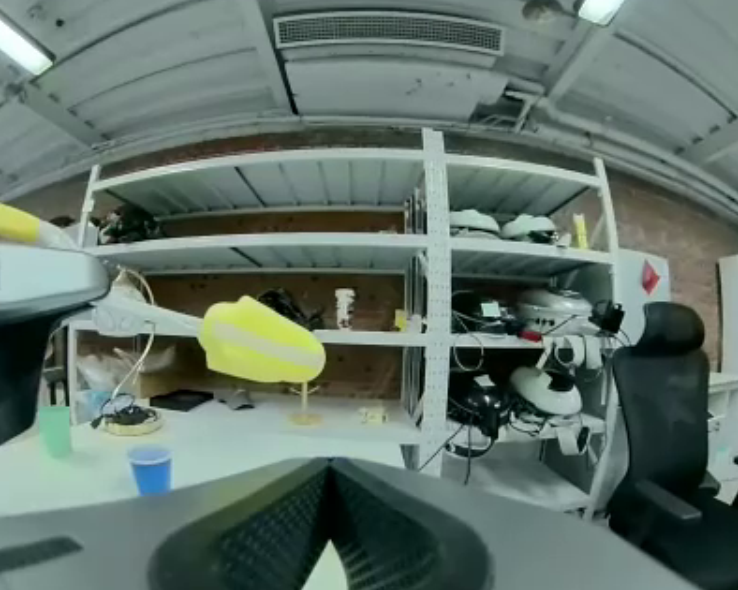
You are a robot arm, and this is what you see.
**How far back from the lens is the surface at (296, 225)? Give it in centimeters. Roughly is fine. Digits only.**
195

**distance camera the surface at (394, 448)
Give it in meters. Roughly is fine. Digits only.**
0.64

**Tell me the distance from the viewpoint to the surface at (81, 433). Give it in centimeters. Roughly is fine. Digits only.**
43

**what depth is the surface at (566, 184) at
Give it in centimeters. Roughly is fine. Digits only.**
144

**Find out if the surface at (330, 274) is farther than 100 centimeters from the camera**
Yes.

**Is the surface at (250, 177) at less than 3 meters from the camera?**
Yes.

